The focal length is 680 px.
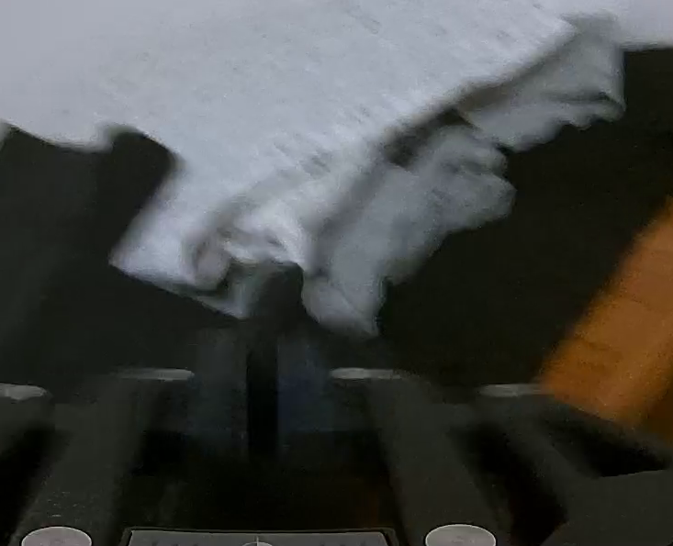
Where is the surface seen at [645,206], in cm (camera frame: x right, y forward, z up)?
(13.2, 27.2, 2.4)

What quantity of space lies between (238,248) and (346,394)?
0.481 ft

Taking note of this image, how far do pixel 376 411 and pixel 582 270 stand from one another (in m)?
0.187

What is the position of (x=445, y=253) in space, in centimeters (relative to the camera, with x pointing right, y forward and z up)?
(4.2, 26.3, 0.7)

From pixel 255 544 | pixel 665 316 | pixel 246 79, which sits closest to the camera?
pixel 255 544

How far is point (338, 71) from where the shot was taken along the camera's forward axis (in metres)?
0.345

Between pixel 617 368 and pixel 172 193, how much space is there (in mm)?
188

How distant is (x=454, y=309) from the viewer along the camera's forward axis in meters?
0.240

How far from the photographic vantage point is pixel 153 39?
48.8 cm

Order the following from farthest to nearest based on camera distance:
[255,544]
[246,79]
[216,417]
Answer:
[246,79] > [216,417] > [255,544]

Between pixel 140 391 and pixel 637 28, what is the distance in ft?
1.200

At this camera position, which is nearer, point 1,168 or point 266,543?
point 266,543

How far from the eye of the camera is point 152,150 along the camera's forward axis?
11.47 inches

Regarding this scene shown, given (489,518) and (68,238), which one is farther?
(68,238)

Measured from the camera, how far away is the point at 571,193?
0.285 meters

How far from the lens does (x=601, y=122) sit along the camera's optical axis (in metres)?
0.316

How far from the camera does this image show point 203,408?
93 millimetres

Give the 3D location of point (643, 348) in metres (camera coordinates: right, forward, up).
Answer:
(0.105, 0.218, -0.028)

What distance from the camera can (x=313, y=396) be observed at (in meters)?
0.097

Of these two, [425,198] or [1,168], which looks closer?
[425,198]

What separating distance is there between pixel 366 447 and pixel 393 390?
0.011 meters

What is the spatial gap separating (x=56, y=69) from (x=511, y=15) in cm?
32.1

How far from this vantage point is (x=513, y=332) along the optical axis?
0.231m
